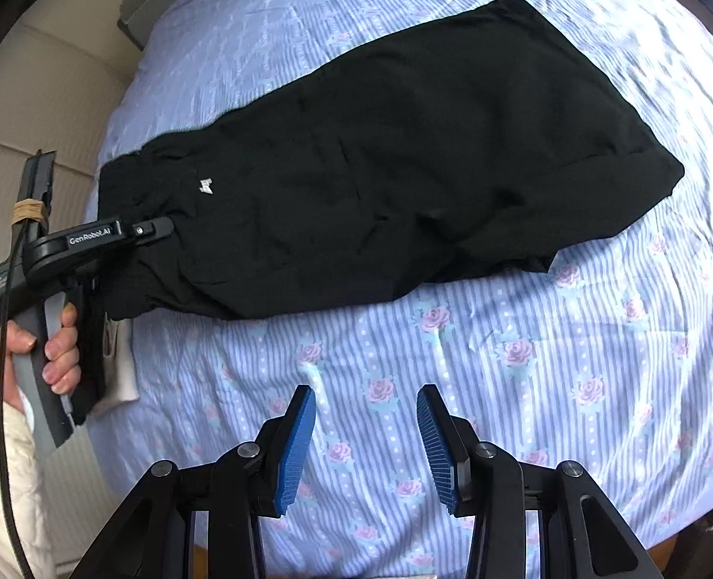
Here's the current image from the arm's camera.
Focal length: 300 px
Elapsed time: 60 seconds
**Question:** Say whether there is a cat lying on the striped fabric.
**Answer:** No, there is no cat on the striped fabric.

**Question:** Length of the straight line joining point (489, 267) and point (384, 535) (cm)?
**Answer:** 24

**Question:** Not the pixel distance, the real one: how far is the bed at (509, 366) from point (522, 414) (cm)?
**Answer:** 4

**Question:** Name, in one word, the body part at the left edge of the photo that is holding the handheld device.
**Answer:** Hand

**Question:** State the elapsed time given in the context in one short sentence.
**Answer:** The elapsed time is 60 seconds.

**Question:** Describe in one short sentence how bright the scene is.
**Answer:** The scene is brightly lit, with the dark fabric still clearly visible.

